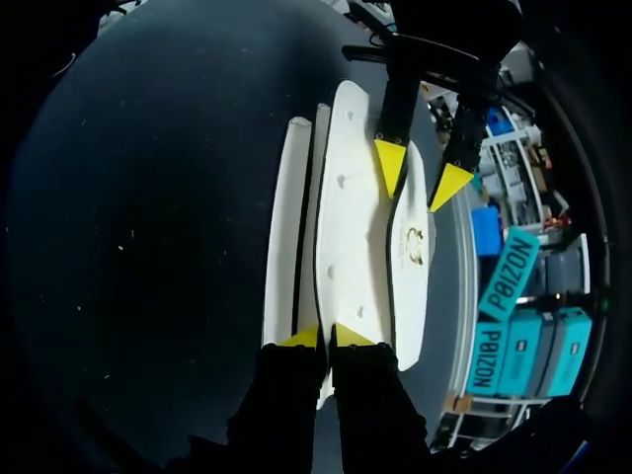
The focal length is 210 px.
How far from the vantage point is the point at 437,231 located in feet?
1.080

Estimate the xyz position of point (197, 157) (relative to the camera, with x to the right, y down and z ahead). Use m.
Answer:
(-0.076, -0.052, 0.099)

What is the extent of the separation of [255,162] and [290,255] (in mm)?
66

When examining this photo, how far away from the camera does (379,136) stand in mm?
126

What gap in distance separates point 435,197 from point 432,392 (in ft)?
1.243

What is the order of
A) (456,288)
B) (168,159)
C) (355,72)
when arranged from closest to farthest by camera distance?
(168,159) → (355,72) → (456,288)

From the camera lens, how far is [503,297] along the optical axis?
0.563m

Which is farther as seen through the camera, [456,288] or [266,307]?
[456,288]

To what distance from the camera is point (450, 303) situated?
0.357m

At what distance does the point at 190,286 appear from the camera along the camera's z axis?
0.092 meters

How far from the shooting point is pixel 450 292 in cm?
35.9

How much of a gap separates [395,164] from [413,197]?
0.049 metres

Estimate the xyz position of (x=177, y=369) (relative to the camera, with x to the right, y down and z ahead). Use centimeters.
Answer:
(-8.1, 6.8, 7.6)

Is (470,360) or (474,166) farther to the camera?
(470,360)

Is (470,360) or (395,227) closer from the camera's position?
(395,227)

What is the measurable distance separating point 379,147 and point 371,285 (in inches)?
3.68

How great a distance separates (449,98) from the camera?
225.8 cm

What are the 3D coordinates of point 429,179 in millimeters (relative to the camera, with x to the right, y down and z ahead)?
(188, -121, 340)

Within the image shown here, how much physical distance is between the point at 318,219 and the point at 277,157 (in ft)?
0.213

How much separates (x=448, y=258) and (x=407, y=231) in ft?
0.884

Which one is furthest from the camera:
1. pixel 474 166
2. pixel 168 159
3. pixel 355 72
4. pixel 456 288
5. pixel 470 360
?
pixel 470 360

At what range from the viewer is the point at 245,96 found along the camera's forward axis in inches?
4.74

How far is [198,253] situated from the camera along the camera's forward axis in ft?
0.319
